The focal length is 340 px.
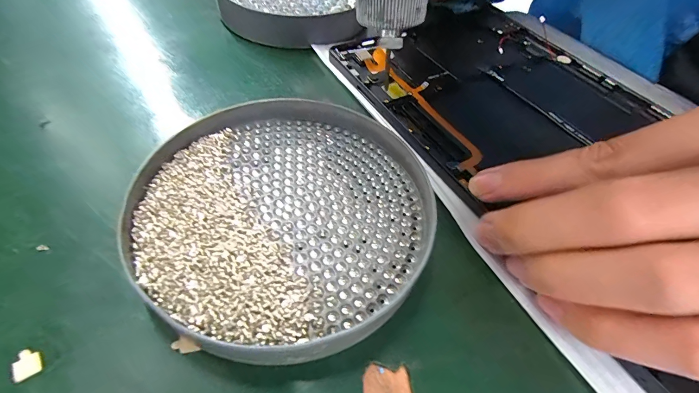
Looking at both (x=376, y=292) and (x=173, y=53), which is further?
(x=173, y=53)

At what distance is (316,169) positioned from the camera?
0.506ft

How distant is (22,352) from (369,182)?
0.131 m

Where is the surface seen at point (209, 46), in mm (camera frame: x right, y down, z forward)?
(-95, -102, 230)

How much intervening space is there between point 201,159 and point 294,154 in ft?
0.132

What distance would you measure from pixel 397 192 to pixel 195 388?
10.2 centimetres

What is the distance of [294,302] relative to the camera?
11.4cm

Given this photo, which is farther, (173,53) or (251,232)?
(173,53)

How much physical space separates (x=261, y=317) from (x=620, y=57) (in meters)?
0.288

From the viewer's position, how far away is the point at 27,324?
11.1 cm

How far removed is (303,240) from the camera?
0.131 m

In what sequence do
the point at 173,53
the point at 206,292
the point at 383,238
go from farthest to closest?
the point at 173,53
the point at 383,238
the point at 206,292

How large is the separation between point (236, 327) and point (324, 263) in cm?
3.6

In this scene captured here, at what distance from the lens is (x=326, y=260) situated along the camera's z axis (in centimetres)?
12.6

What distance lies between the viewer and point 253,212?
13.6cm

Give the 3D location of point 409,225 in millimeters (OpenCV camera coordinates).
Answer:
(25, 12, 139)

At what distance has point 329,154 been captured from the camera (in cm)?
16.1

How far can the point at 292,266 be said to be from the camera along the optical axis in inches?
4.83

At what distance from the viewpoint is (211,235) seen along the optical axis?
0.410 feet

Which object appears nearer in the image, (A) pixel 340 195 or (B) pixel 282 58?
(A) pixel 340 195

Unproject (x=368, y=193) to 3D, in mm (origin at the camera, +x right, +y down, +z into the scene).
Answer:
(8, -2, 149)

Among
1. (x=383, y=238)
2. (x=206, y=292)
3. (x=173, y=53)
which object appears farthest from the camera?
(x=173, y=53)

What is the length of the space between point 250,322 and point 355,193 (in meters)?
0.067
